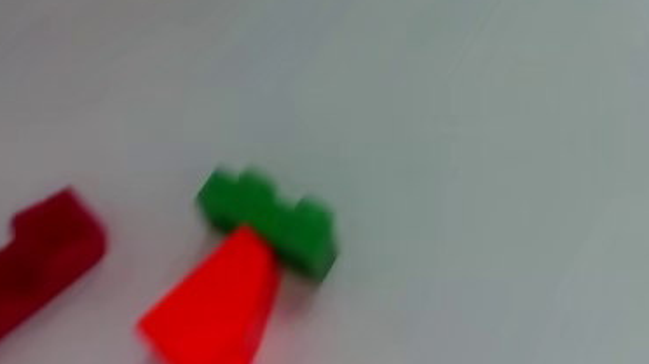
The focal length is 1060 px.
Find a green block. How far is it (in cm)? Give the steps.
Location: (295, 230)
Edges: (206, 181), (335, 251)
Apparent size = √((335 − 206)² + (251 − 181)²) = 147 px
Real size ≈ 3.4 cm
Depth = focal length × real size / apparent size = 1060 × 3.4 / 147 = 24.5 cm
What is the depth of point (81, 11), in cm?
28.2
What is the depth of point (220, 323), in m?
0.225
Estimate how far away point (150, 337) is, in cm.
22.4
